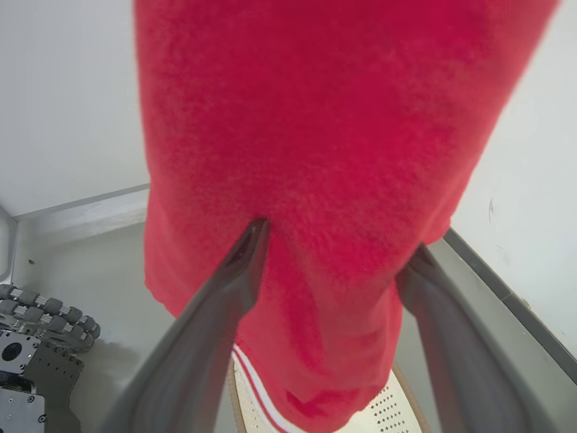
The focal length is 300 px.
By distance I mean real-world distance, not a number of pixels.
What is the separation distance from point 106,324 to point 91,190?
36.4 centimetres

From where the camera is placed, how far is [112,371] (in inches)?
24.68

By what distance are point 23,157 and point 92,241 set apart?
0.271m

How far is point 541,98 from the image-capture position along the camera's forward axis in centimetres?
57.7

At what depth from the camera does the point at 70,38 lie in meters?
0.605

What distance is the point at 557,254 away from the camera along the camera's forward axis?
581 mm

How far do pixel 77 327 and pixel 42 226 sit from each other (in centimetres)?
50.8

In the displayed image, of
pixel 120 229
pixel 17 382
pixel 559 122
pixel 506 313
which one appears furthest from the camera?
pixel 120 229

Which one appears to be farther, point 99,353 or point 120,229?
point 120,229

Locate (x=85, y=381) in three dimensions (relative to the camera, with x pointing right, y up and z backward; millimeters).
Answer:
(-410, -334, -603)

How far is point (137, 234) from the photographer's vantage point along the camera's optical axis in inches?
35.66

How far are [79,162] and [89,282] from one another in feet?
0.990

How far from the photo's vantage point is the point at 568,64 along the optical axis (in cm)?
52.5

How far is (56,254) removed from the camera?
84.3cm

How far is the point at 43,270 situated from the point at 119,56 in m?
0.570

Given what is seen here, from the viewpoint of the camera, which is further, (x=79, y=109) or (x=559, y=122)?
(x=79, y=109)

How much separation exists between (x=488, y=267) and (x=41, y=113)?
1.111 m

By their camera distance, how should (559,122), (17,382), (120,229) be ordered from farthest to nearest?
(120,229) → (559,122) → (17,382)

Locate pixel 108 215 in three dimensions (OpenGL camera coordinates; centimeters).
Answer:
(-54.8, 0.2, -95.4)

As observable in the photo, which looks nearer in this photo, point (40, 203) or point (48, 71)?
point (48, 71)

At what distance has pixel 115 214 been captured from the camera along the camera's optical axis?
3.153 ft

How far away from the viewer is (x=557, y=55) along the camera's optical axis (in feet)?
1.774

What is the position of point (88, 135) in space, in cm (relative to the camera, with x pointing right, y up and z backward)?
(-46.3, 18.7, -74.1)
